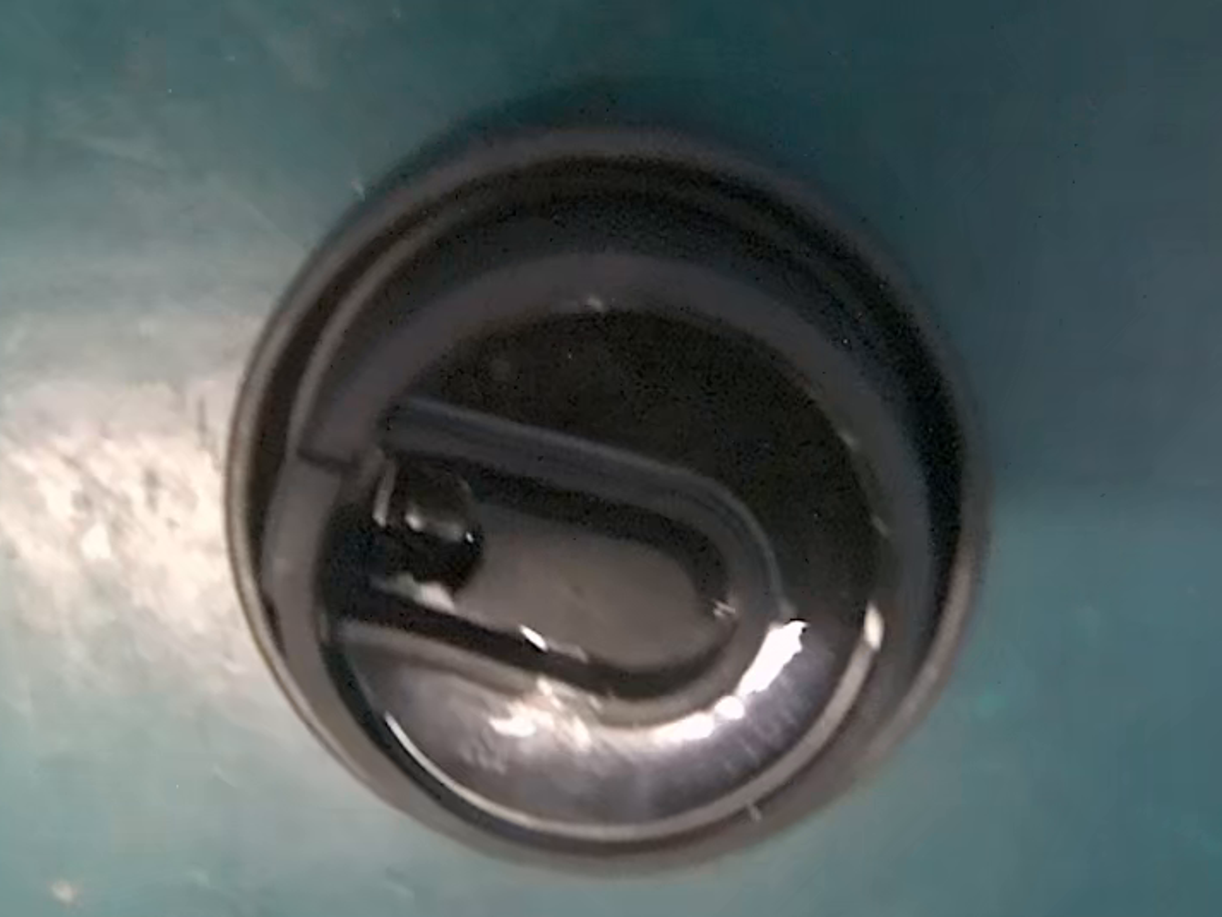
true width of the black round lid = 3.3in
